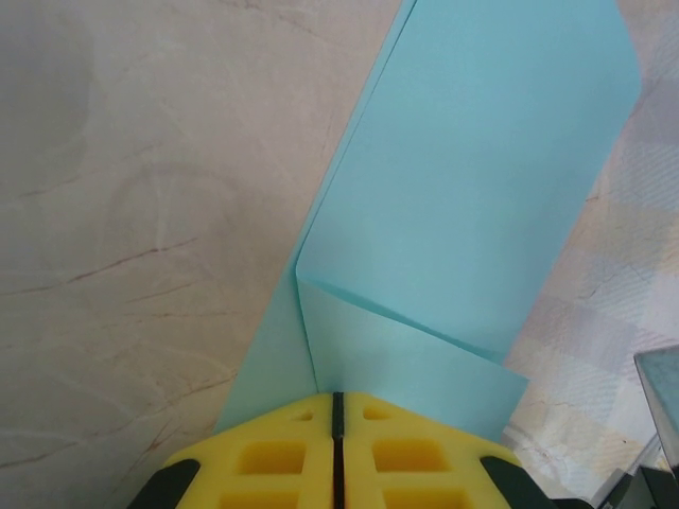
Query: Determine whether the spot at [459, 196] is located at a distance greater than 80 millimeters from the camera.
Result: yes
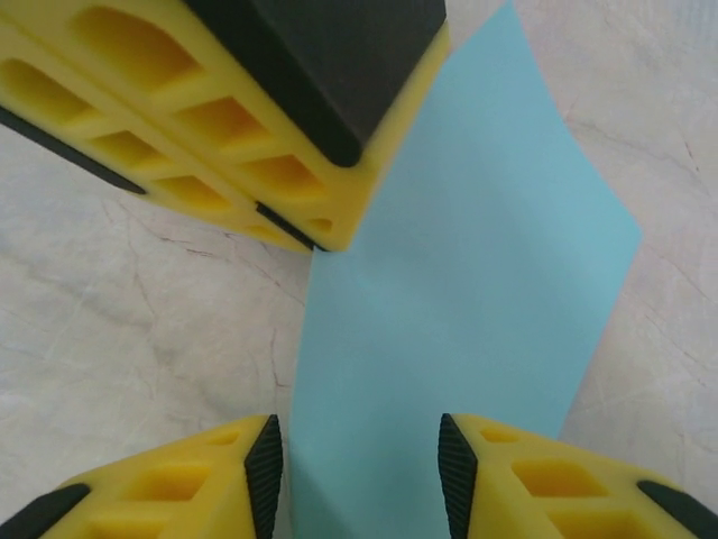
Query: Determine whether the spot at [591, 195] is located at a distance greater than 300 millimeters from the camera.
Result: no
